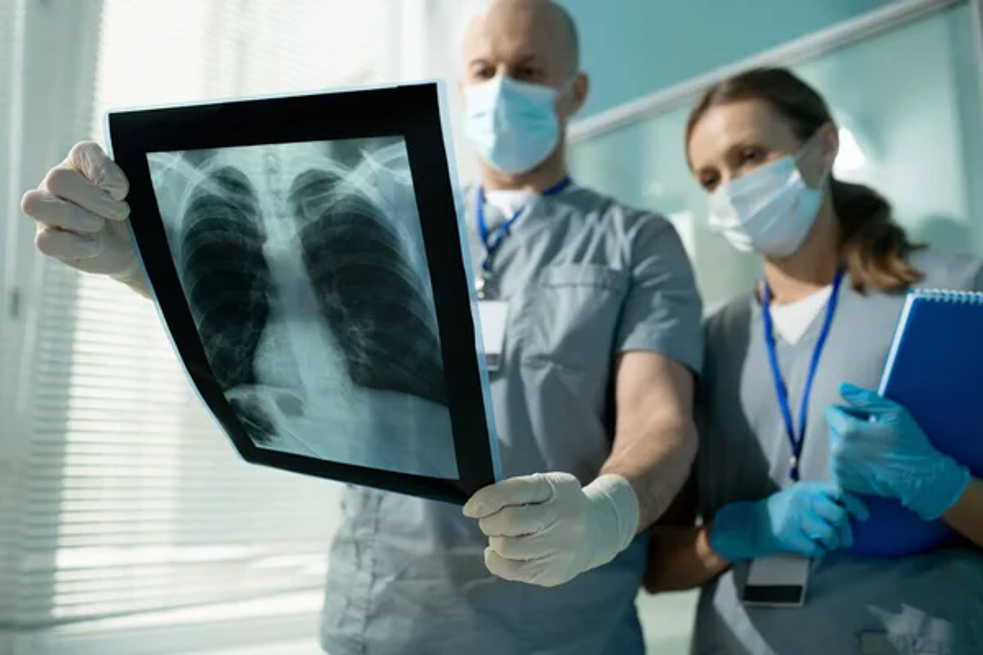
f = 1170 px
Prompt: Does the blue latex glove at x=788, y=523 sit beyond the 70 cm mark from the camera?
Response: Yes.

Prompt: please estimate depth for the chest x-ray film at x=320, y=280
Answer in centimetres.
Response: Roughly 105.5 cm.

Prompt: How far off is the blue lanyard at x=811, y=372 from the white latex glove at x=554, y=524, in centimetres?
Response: The distance is about 50.1 cm.

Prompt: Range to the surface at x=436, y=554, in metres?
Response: Approximately 1.300 m.

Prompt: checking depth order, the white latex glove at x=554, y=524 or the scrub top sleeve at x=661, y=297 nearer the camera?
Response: Closer: the white latex glove

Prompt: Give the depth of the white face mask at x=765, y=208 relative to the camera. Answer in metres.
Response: It's roughly 1.459 m from the lens.

